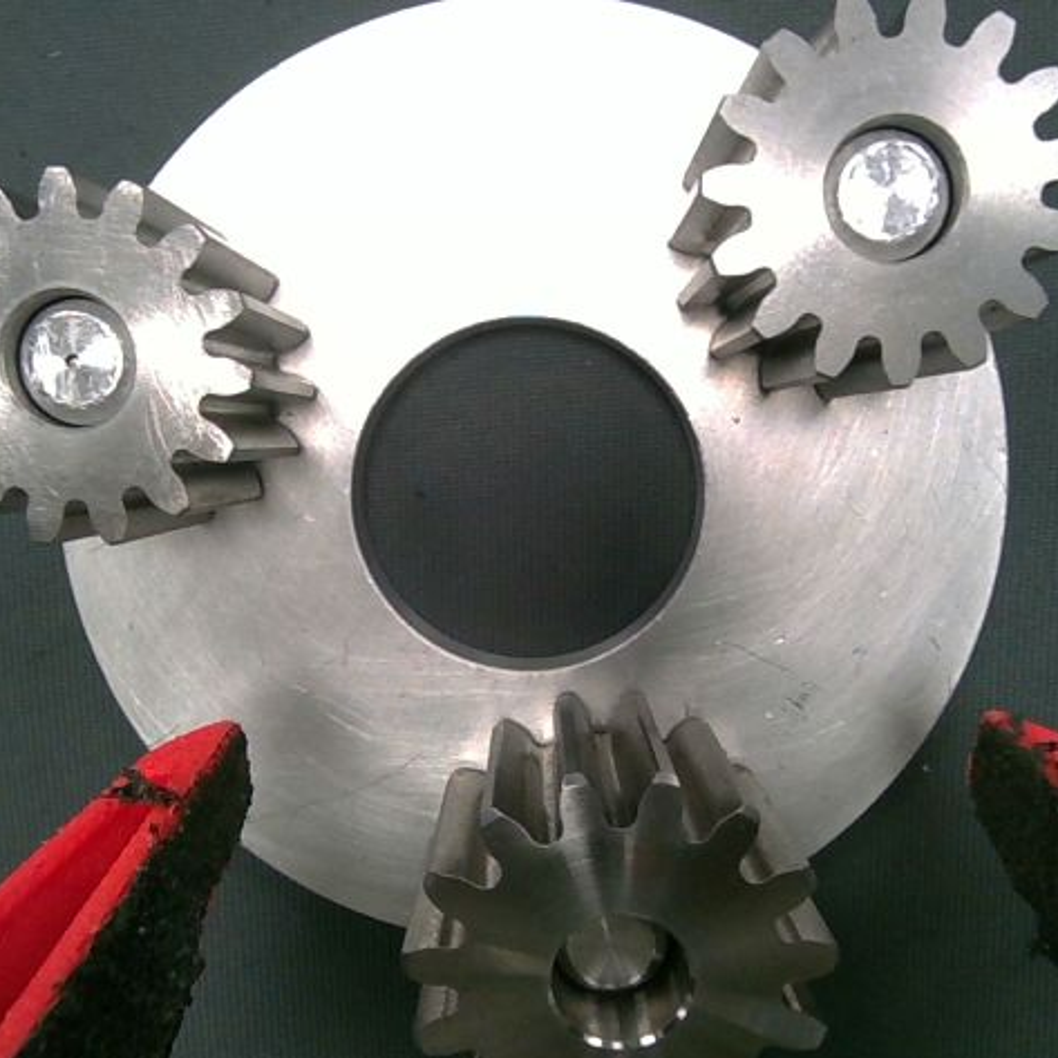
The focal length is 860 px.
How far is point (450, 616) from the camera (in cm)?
13.1
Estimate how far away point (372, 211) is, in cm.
11.9
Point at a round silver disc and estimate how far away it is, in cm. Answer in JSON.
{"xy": [846, 562], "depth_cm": 12.2}
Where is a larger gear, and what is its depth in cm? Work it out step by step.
Position in the image: (618, 907)
Endpoints: (423, 883), (815, 883)
Apparent size = 815 - 423 = 392 px
Real size: about 4.5 cm
Distance from the camera = focal length * real size / apparent size = 860 * 4.5 / 392 = 9.9 cm
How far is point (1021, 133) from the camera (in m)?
0.093
